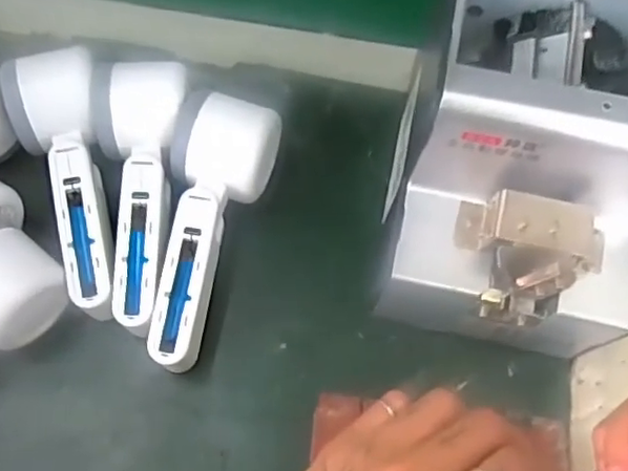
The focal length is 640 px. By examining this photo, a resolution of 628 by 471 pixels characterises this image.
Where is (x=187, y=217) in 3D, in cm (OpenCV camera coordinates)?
(-7.2, -0.9, 36.5)

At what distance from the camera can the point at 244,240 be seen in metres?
0.403

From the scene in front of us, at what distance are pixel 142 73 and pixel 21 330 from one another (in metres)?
0.164

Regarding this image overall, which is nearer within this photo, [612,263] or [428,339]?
[612,263]

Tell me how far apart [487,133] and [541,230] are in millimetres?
53

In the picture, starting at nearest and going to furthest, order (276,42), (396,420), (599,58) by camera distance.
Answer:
(396,420), (599,58), (276,42)

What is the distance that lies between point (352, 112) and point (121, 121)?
0.153 m

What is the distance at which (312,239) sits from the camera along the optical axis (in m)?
0.407

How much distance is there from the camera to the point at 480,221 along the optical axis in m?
0.328

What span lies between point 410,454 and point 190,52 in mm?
307

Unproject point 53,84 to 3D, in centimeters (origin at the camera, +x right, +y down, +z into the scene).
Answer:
(-15.5, -8.9, 38.4)

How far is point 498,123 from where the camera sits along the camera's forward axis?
28.9cm

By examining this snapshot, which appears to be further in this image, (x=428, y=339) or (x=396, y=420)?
(x=428, y=339)

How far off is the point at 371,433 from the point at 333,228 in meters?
0.153

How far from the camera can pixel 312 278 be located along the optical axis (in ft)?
1.312

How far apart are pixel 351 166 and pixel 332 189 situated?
0.069ft

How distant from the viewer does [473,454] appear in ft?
0.896

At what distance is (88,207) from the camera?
364 mm

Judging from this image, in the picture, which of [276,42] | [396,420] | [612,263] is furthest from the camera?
[276,42]

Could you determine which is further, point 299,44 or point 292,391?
point 299,44

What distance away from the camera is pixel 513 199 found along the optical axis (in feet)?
1.022

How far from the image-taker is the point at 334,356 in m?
0.384

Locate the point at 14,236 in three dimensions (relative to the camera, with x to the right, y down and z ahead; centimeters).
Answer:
(-16.9, 0.1, 35.5)
